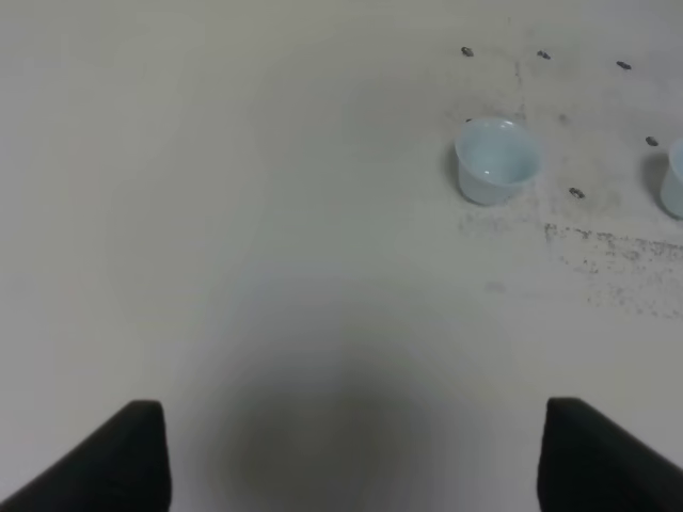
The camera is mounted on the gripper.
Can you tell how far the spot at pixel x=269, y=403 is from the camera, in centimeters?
35.3cm

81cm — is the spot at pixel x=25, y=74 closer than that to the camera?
yes

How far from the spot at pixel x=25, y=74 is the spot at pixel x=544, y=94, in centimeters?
40.5cm

